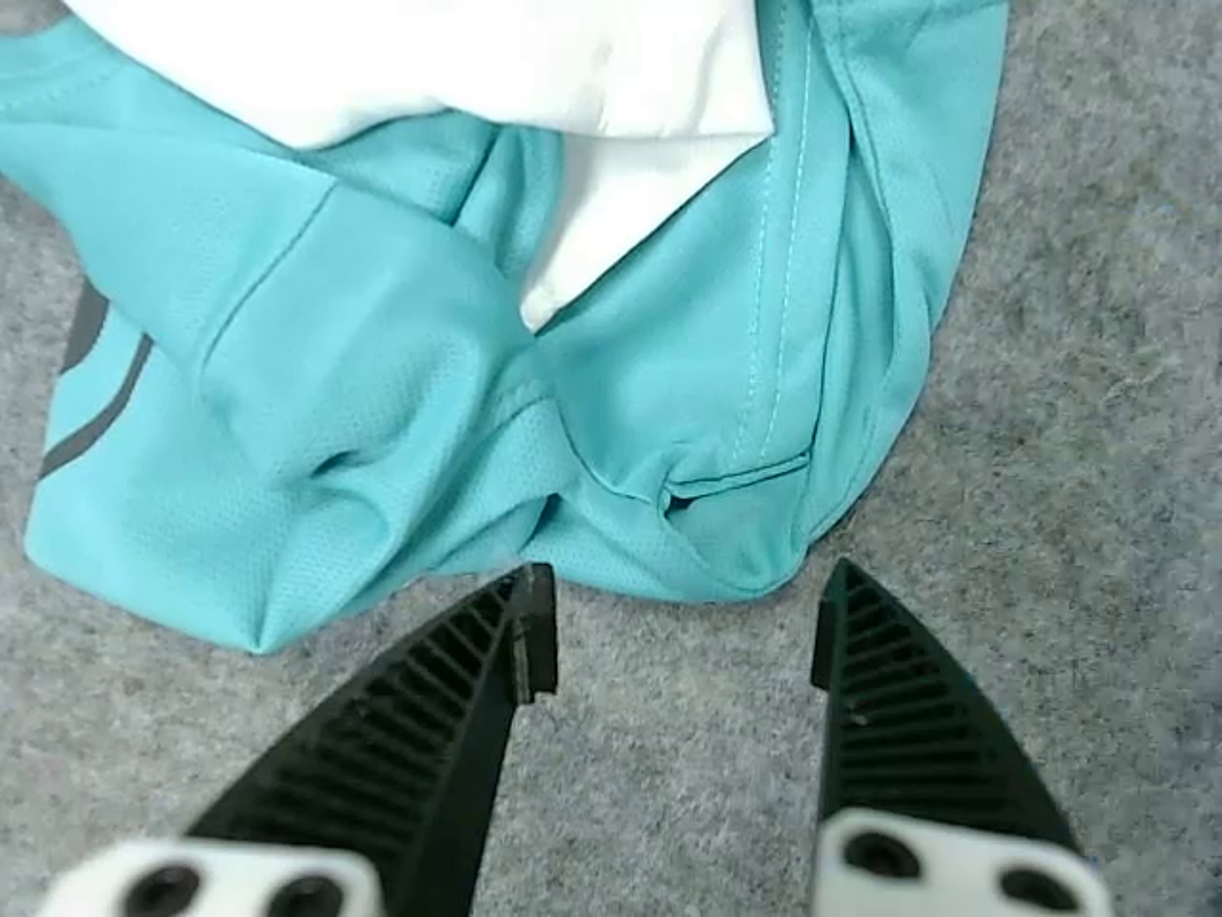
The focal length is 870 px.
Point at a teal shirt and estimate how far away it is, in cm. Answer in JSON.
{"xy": [480, 383], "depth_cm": 14.9}
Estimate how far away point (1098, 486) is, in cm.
19.4
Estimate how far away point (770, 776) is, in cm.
20.0
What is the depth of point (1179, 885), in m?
0.207
